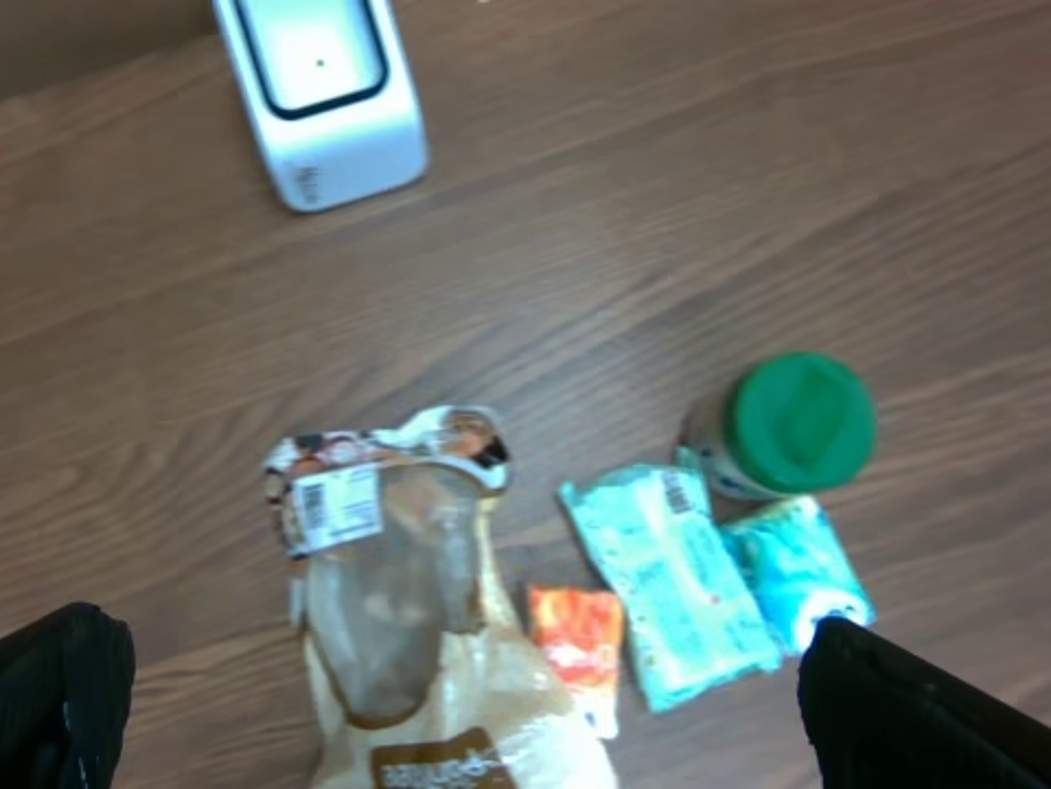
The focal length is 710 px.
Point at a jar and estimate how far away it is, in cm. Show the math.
Pixel: (780, 437)
Edge pixels: (705, 475), (865, 390)
Apparent size = √((865 − 705)² + (475 − 390)²) = 181 px
Real size ≈ 8.7 cm
Distance = focal length × real size ÷ apparent size = 710 × 8.7 ÷ 181 = 34.1 cm
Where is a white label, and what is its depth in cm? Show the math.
Pixel: (338, 494)
Edge pixels: (333, 472), (346, 539)
Apparent size = √((346 − 333)² + (539 − 472)²) = 68 px
Real size ≈ 3.6 cm
Distance = focal length × real size ÷ apparent size = 710 × 3.6 ÷ 68 = 37.6 cm
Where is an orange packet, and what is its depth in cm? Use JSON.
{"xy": [576, 616], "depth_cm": 36.8}
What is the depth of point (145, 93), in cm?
46.7
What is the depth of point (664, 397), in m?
0.418
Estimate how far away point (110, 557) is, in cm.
40.5
